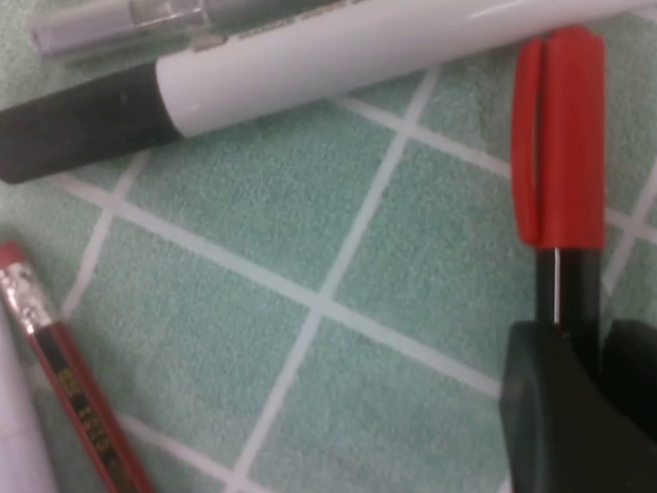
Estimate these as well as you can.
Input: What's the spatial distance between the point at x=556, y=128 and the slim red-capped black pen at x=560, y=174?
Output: 0.8 centimetres
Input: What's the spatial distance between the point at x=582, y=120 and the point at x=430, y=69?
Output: 3.2 centimetres
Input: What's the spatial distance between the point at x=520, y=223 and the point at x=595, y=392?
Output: 3.8 centimetres
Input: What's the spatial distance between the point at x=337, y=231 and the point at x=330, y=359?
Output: 2.6 centimetres
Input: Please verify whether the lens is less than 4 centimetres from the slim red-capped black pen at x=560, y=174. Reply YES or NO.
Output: NO
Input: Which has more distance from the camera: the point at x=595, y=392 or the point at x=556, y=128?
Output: the point at x=556, y=128
